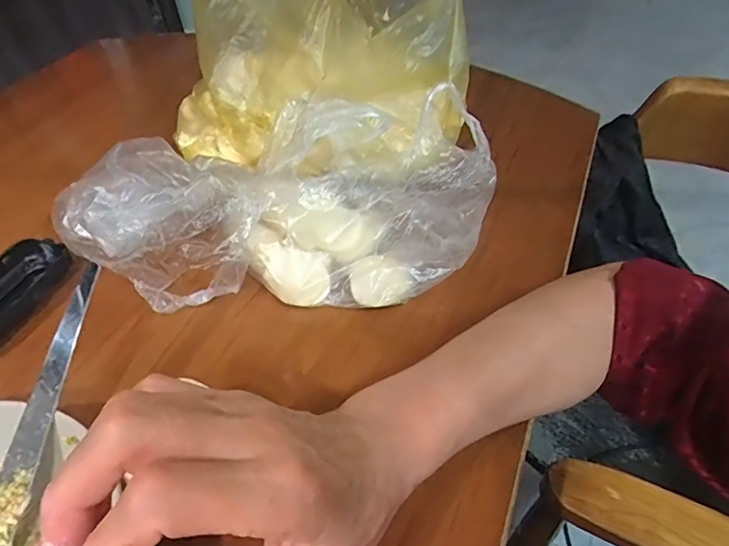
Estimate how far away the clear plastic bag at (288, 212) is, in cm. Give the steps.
Endpoints: (57, 236), (495, 187)
Actual size ≈ 36.0 cm
Size in pixels = √((495 - 57)² + (236 - 187)²) = 441 px
Focal length ≈ 510 px
Distance from the camera = focal length × actual size / size in pixels = 510 × 36.0 / 441 = 41.6 cm
